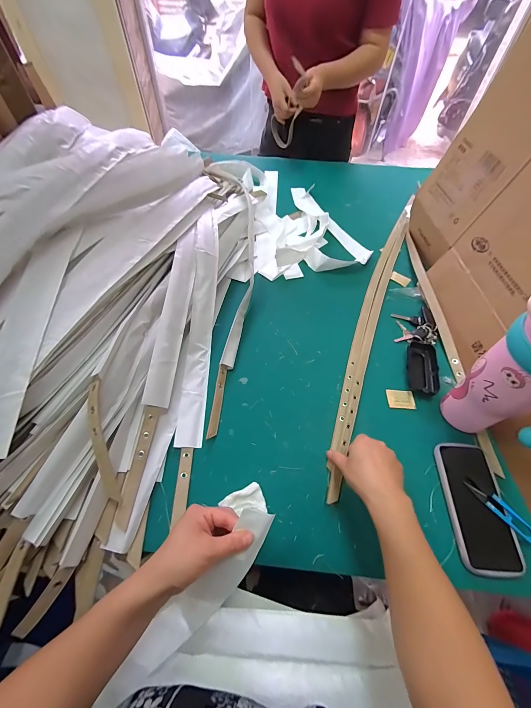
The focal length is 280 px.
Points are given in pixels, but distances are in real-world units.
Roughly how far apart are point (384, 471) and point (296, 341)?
12.01 inches

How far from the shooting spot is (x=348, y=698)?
1.071 feet

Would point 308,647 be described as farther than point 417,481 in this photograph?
No

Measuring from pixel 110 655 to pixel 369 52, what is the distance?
1.41 metres

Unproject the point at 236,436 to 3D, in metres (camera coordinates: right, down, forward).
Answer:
(-0.050, 0.140, 0.476)

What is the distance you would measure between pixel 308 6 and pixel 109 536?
140.0 centimetres

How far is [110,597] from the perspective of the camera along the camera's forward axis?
11.59 inches

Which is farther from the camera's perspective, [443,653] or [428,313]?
[428,313]

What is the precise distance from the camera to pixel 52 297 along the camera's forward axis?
1.269 feet

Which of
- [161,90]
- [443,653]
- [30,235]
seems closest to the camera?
[443,653]

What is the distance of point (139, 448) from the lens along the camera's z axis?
1.427 ft

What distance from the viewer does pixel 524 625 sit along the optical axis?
90.7 cm

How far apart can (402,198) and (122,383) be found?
39.12 inches

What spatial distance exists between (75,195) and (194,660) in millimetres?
672

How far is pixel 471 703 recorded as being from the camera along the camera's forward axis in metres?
0.23

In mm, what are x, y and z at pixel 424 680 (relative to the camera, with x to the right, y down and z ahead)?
(140, 288, 247)

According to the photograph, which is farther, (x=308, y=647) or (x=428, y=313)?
(x=428, y=313)

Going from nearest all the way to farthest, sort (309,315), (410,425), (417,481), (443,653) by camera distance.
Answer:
1. (443,653)
2. (417,481)
3. (410,425)
4. (309,315)

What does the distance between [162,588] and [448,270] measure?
736 millimetres

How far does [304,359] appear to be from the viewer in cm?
56.7

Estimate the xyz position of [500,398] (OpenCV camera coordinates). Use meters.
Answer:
(0.321, 0.061, 0.383)

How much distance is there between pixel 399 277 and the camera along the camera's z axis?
71.9cm

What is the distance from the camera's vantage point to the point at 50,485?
36.8 centimetres
